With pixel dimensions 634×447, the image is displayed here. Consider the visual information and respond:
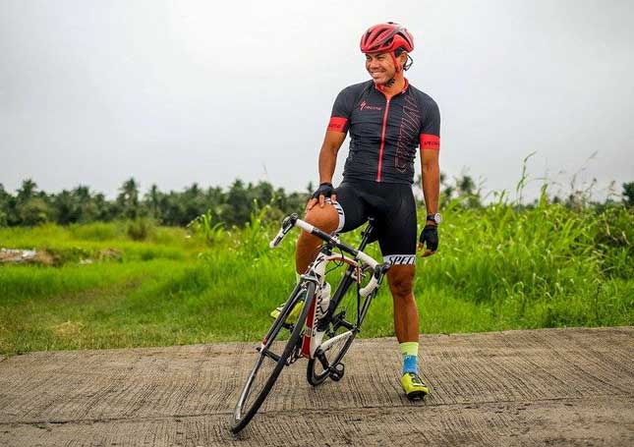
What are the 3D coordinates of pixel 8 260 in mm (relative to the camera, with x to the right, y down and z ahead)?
(-5182, 627, 14492)

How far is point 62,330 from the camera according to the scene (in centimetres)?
880

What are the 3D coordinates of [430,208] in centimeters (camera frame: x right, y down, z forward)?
(68, -9, 523)

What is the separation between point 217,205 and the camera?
1856cm

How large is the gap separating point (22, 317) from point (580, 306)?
6.25m

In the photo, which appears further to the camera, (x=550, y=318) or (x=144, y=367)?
(x=550, y=318)

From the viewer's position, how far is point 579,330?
7.20 m

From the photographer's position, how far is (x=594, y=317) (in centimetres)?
806

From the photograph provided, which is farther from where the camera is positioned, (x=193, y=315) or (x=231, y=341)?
(x=193, y=315)

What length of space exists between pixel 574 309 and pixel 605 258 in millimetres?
3212

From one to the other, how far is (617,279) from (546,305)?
70.7 inches

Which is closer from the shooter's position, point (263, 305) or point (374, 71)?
point (374, 71)

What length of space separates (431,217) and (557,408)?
132 cm

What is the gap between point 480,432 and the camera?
14.9 feet

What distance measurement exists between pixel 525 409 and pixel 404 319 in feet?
2.94

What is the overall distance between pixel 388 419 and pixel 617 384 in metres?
1.67

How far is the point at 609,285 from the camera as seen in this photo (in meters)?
9.23

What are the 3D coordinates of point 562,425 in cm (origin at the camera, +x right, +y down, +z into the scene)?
(131, 108, 461)

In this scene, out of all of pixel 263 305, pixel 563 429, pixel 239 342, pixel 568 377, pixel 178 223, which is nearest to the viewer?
pixel 563 429

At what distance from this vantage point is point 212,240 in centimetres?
1328

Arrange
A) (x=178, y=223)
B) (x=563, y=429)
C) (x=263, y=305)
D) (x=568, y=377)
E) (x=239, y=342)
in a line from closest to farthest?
(x=563, y=429) < (x=568, y=377) < (x=239, y=342) < (x=263, y=305) < (x=178, y=223)

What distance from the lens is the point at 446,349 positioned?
6.63 meters

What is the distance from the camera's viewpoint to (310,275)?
15.2 feet
